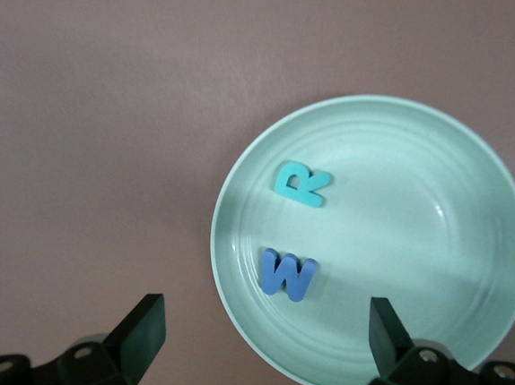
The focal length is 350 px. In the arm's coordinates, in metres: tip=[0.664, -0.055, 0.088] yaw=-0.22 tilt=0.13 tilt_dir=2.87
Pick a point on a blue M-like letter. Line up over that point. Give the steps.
Blue M-like letter: pixel (285, 272)
Spot straight below the gripper: (290, 262)
Error right in the image ≈ -0.003 m
Error up in the image ≈ -0.008 m
Image right, in the arm's axes = (cos(yaw), sin(yaw)) = (cos(-0.22), sin(-0.22)) = (0.976, -0.218)
Image up, in the arm's axes = (-sin(yaw), cos(yaw)) = (0.218, 0.976)
Move = error right * image right + error up * image up = -0.003 * (0.976, -0.218) + (-0.008) * (0.218, 0.976) = (-0.005, -0.007) m
New position = tip + move = (0.664, -0.055) + (-0.005, -0.007) = (0.659, -0.062) m
Distance to move = sqrt((-0.005)^2 + (-0.007)^2) = 0.009 m
Lined up before moving (within 0.02 m)? 0.009 < 0.02, so yes
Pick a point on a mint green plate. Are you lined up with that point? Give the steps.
Mint green plate: pixel (419, 226)
Spot straight below the gripper: (290, 262)
Error right in the image ≈ 0.088 m
Error up in the image ≈ 0.025 m
Image right, in the arm's axes = (cos(yaw), sin(yaw)) = (cos(-0.22), sin(-0.22)) = (0.976, -0.218)
Image up, in the arm's axes = (-sin(yaw), cos(yaw)) = (0.218, 0.976)
Move = error right * image right + error up * image up = 0.088 * (0.976, -0.218) + 0.025 * (0.218, 0.976) = (0.091, 0.005) m
New position = tip + move = (0.664, -0.055) + (0.091, 0.005) = (0.755, -0.050) m
Distance to move = sqrt(0.091^2 + 0.005^2) = 0.091 m
Lined up (within 0.02 m)? 0.091 >= 0.02, so no
